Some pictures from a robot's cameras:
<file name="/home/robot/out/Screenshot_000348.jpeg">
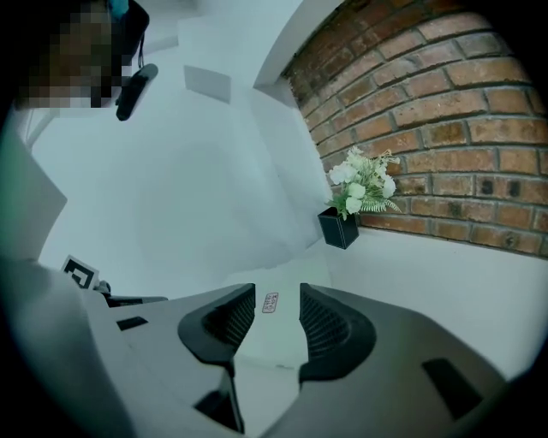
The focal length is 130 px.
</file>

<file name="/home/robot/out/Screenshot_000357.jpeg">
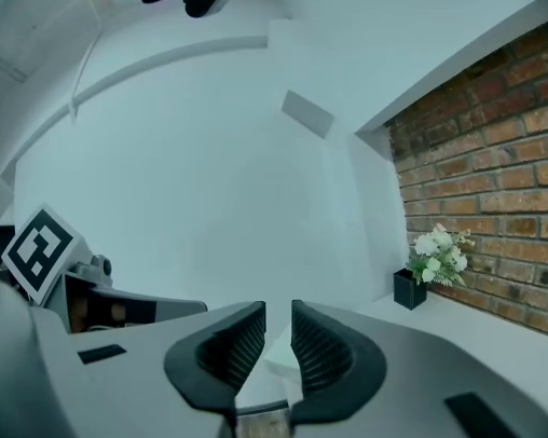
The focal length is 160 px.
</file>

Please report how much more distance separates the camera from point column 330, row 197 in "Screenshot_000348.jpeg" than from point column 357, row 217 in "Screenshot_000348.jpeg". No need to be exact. Just about 8cm.
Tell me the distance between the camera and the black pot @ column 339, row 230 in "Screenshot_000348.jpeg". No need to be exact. The depth is 38cm.
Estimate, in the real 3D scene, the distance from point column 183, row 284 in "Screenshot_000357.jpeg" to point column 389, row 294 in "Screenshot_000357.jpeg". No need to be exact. About 90cm apart.
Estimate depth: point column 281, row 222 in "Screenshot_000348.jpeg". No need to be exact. Looks like 61cm.
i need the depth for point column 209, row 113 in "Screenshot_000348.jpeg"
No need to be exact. About 45cm from the camera.
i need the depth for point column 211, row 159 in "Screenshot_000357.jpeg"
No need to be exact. Depth: 66cm.
